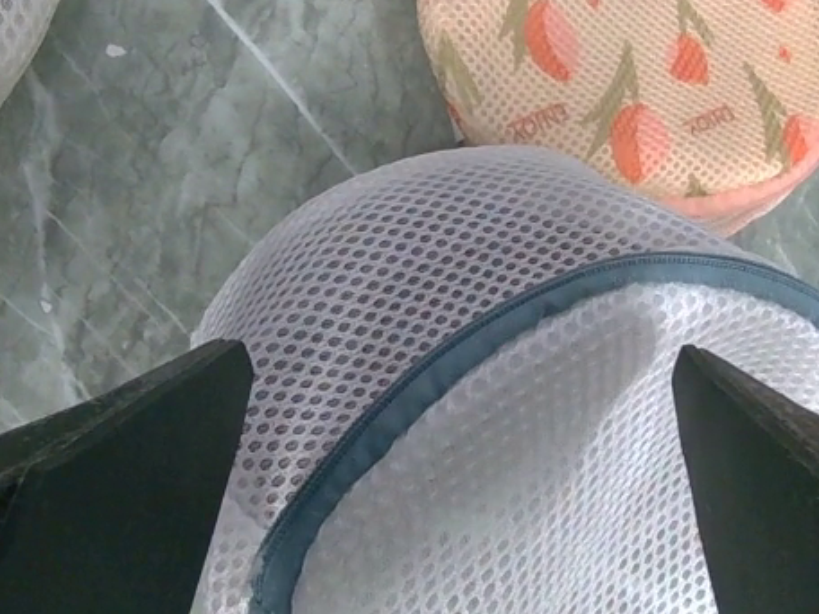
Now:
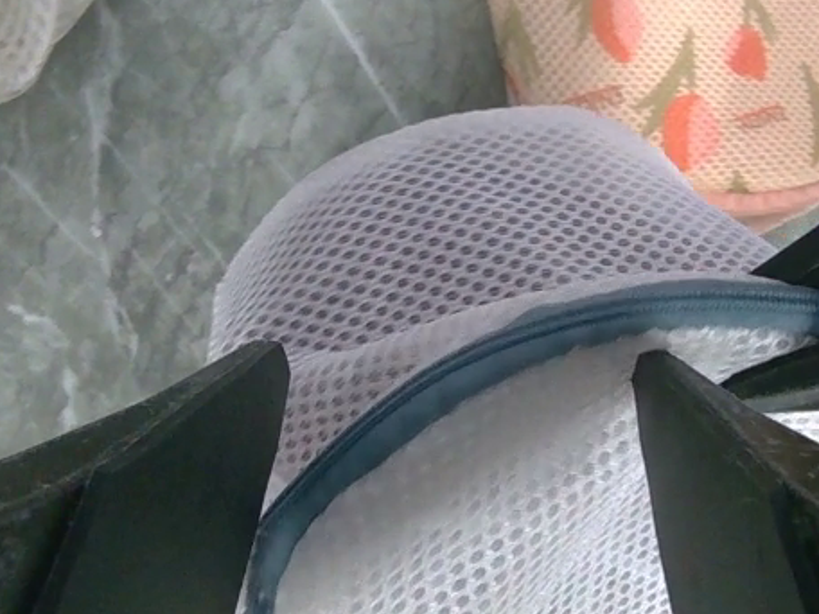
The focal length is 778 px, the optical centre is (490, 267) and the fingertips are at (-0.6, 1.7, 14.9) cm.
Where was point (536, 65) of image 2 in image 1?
[476, 92]
